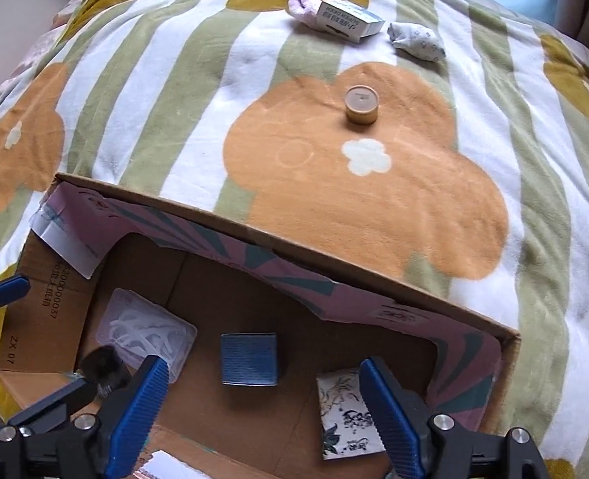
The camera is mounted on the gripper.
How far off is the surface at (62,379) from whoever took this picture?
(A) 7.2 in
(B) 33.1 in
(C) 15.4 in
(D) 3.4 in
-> A
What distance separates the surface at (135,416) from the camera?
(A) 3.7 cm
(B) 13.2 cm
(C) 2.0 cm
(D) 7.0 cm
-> D
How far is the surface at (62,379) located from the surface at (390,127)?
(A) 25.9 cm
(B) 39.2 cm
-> B
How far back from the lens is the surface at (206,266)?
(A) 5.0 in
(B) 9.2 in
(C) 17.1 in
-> B
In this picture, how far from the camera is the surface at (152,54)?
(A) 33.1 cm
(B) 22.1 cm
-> A
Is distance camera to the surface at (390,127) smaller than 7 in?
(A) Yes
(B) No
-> B
